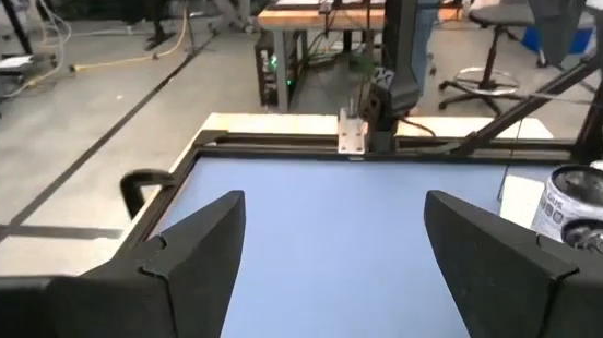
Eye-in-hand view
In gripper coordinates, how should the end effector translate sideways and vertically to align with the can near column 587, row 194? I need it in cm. right: 22.7 cm, down: 8.3 cm
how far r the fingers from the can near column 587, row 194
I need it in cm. 29.3 cm
